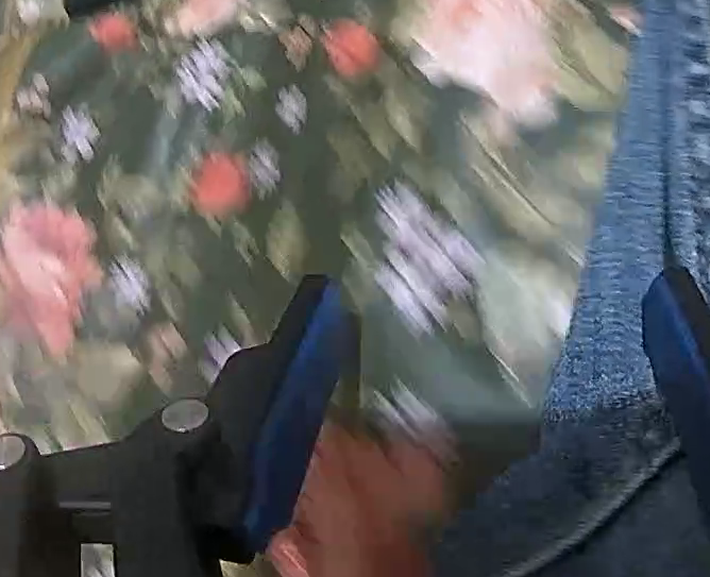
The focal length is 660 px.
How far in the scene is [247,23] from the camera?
22.2 centimetres

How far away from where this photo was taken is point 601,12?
14.6 cm

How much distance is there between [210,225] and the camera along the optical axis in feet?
0.673

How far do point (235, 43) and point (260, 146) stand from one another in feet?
0.169

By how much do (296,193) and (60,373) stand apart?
11.4cm

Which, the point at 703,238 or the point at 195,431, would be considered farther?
the point at 703,238

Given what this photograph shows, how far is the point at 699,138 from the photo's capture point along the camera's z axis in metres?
0.120

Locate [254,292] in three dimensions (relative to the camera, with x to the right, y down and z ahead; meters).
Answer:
(-0.029, 0.002, 0.189)

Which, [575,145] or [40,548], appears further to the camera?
[575,145]

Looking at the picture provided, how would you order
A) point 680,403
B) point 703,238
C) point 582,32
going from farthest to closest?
point 582,32 → point 703,238 → point 680,403

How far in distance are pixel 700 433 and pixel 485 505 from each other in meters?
0.051

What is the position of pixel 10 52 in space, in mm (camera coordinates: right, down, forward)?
(-164, -94, 258)

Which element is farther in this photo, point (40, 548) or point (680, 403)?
point (680, 403)

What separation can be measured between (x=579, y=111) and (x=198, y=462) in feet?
0.362

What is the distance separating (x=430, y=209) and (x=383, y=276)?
0.062 ft

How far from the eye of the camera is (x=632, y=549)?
103mm

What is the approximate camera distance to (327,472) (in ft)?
0.473

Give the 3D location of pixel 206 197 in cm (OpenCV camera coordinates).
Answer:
(-4.9, -2.8, 20.9)

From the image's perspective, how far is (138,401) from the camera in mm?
209

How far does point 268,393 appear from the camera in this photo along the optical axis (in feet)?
0.290

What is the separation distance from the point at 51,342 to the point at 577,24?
0.204 m

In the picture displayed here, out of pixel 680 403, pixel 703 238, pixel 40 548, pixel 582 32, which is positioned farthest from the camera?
pixel 582 32

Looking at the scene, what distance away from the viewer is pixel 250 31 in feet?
0.717
